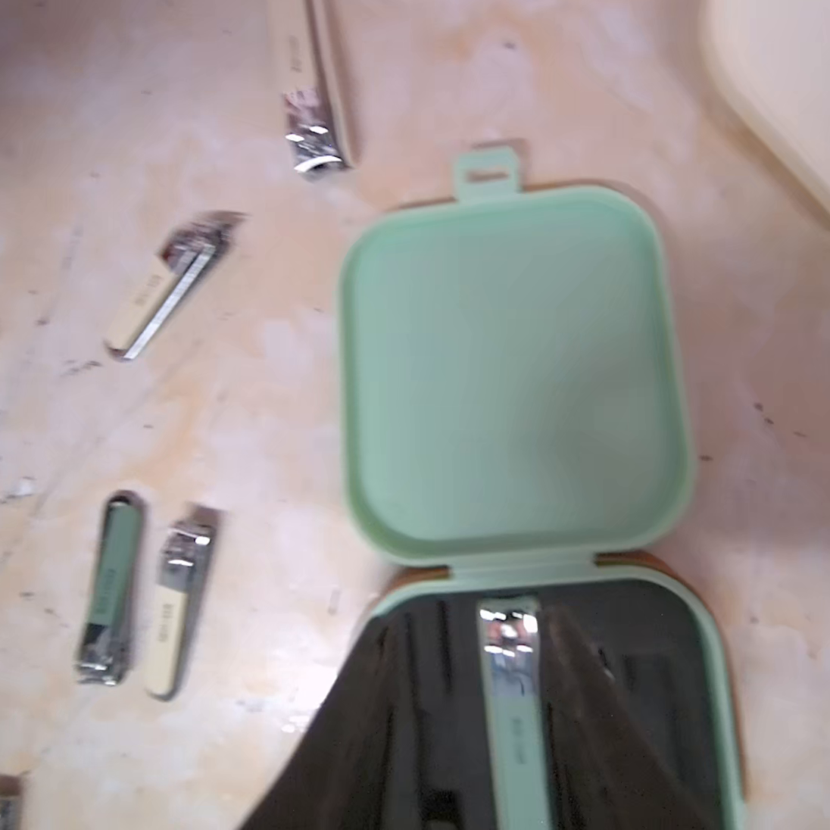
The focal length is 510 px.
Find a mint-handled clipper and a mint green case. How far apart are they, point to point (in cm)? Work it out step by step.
Mint-handled clipper: pixel (102, 654), depth ≈ 17.4 cm
Mint green case: pixel (516, 443), depth ≈ 17.3 cm
Offset across the image ≈ 15.7 cm
Depth offset = 17.4 − 17.3 = 0.1 cm
Straight-line distance = √(offset across the image² + depth offset²) = √(15.7² + 0.1²) = 15.7 cm
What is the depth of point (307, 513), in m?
0.177
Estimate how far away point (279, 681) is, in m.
0.173
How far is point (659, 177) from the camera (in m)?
0.178
